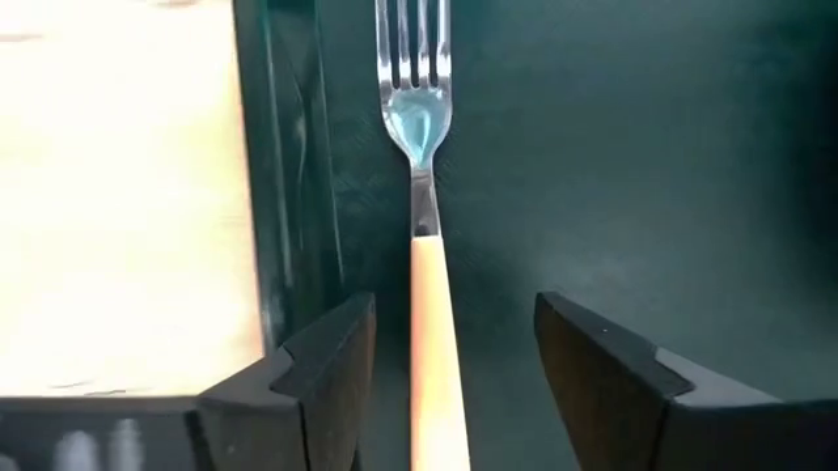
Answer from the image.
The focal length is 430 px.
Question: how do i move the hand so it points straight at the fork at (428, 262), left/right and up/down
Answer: Left 0.8 cm; up 0.2 cm.

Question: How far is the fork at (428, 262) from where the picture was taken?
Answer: 13.5 cm.

